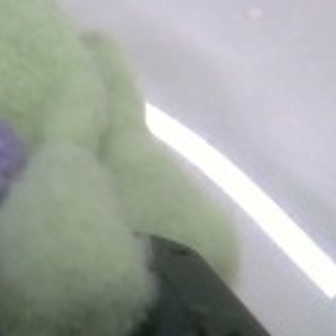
Prompt: What's the range from the camera to pixel <272, 313>?
Response: 15.6 cm.

Prompt: Distance of pixel <272, 313> relative to pixel <72, 322>?
Response: 8.2 cm.

Prompt: How far from the camera would you say pixel <209, 283> is?
Response: 8.8 cm.

Prompt: Q: distance between pixel <58, 61> and pixel <322, 132>?
Response: 8.1 cm.

